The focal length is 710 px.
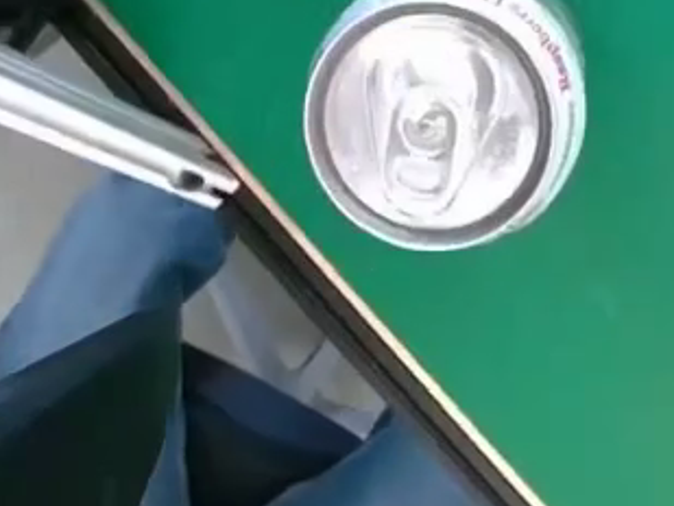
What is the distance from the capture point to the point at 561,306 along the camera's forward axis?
276mm

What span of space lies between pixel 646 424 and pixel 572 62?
0.192m

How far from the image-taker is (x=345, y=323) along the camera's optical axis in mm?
313

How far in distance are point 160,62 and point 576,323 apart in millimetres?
202

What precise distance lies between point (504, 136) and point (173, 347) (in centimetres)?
7.7

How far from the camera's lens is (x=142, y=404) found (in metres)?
0.095

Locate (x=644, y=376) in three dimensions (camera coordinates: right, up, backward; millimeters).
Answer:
(121, -49, -274)

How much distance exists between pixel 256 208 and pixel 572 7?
0.493 feet

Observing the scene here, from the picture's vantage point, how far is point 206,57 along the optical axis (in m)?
0.290

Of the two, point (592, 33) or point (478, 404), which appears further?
point (478, 404)

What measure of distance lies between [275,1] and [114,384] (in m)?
0.217

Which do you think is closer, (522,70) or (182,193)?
(522,70)

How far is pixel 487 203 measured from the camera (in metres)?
0.147

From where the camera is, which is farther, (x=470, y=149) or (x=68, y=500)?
(x=470, y=149)

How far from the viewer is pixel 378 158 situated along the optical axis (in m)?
0.151

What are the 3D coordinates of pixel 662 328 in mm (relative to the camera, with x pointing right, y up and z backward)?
(125, -29, -264)

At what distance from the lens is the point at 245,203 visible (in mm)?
307

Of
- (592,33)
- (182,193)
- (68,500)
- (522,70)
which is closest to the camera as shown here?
(68,500)

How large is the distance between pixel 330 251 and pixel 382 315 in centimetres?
3.5

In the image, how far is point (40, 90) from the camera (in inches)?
9.74

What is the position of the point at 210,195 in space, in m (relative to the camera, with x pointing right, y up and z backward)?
(-0.052, 0.025, -0.299)

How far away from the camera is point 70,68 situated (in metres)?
0.310

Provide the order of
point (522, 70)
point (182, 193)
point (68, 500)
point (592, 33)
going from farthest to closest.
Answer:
point (182, 193)
point (592, 33)
point (522, 70)
point (68, 500)
